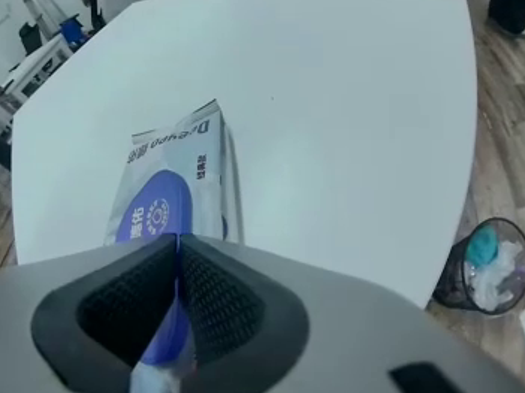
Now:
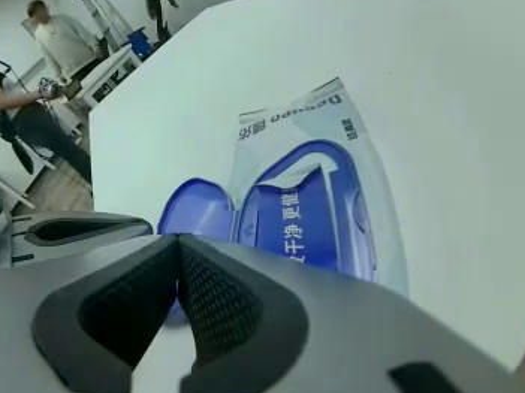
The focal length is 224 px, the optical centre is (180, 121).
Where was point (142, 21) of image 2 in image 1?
[77, 8]
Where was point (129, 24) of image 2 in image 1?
[63, 10]
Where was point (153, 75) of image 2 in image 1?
[73, 78]
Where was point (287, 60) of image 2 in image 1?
[189, 74]
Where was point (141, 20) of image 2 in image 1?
[75, 6]
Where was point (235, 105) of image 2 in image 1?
[137, 121]
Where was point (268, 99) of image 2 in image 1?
[164, 117]
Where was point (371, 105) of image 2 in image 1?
[251, 130]
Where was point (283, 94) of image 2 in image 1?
[178, 113]
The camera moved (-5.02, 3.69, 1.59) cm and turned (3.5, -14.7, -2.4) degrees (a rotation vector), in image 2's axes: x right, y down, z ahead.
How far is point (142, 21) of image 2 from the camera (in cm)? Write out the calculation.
Match in image 1: (77, 8)
Lens distortion: too large to triangulate
Depth by eye ≈ 331.9 cm
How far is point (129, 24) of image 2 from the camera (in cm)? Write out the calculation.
Match in image 1: (63, 10)
Lens distortion: too large to triangulate
Depth by eye ≈ 347.0 cm
